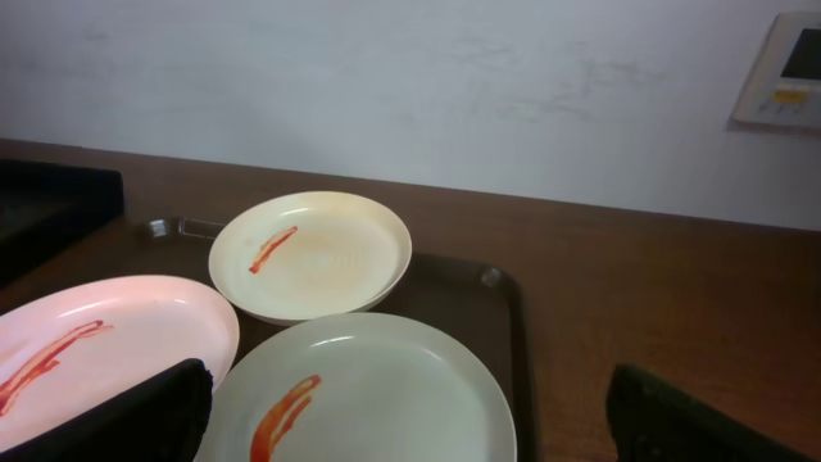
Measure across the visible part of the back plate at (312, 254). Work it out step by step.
True size: about 18.5 cm
Edges: (209, 273), (410, 237)
Apparent size = sqrt((410 - 209)^2 + (273 - 237)^2) = 204 px
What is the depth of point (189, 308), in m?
0.340
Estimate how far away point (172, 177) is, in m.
0.593
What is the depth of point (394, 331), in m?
0.326
